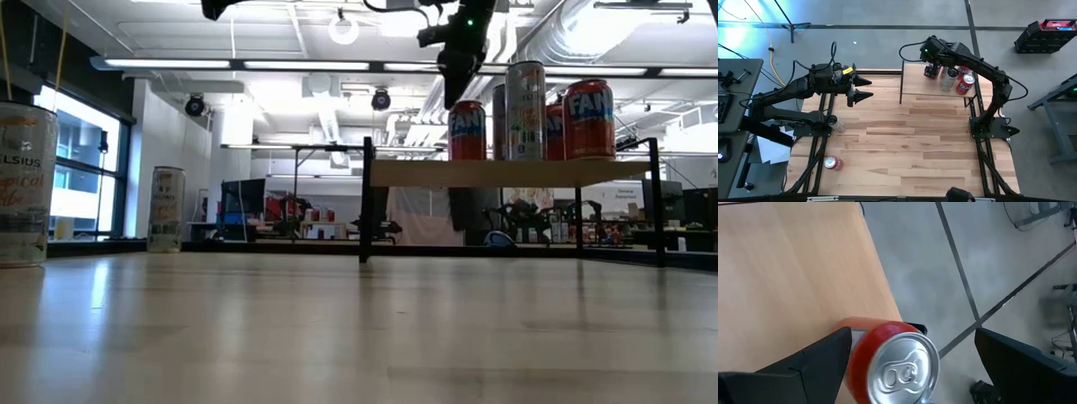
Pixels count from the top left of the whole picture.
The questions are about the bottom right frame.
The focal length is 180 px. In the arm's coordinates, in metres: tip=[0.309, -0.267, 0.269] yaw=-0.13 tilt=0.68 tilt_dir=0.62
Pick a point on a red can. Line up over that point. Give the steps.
Red can: at (892, 365)
Where the gripper would land: (912, 332)
Gap right in the image ≈ -0.014 m
Gap up in the image ≈ -0.018 m
Image right, in the arm's axes = (cos(yaw), sin(yaw)) = (cos(-0.13), sin(-0.13)) = (0.992, -0.130)
Image up, in the arm's axes = (-sin(yaw), cos(yaw)) = (0.130, 0.992)
Move = gap right * image right + gap up * image up = -0.014 * (0.992, -0.130) + (-0.018) * (0.130, 0.992) = (-0.016, -0.016) m
New position = tip + move = (0.309, -0.267) + (-0.016, -0.016) = (0.293, -0.283) m
Length of the move = sqrt((-0.016)^2 + (-0.016)^2) = 0.023 m
Lined up before moving (within 0.02 m)? 0.023 >= 0.02, so no
